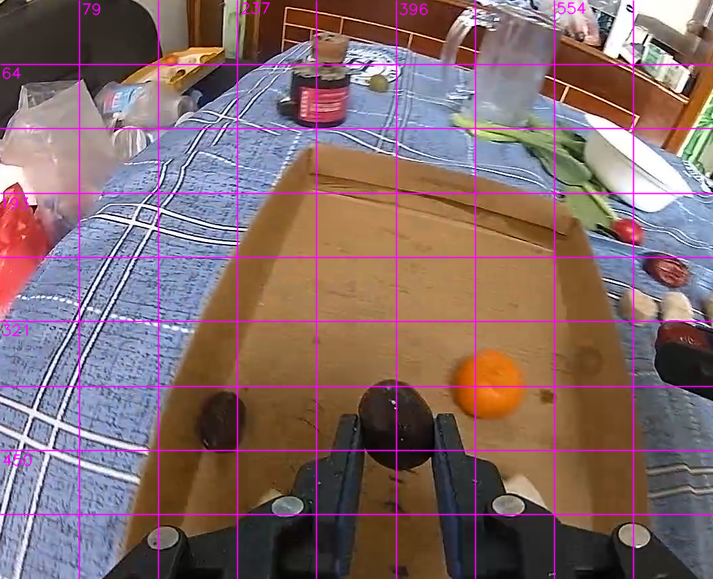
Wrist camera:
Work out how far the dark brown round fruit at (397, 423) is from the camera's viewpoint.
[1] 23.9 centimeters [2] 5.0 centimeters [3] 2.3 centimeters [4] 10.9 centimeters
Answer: [4] 10.9 centimeters
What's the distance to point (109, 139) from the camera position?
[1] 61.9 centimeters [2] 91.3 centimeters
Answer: [1] 61.9 centimeters
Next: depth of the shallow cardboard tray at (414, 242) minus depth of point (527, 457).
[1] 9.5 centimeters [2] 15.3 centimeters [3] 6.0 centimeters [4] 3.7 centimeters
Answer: [1] 9.5 centimeters
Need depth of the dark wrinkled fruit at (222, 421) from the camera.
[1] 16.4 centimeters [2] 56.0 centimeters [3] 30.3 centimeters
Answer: [1] 16.4 centimeters
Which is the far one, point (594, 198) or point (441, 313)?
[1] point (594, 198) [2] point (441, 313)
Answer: [1] point (594, 198)
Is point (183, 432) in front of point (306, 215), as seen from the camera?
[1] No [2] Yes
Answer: [2] Yes
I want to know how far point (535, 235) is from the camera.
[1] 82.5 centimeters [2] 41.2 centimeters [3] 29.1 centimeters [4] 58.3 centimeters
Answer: [3] 29.1 centimeters
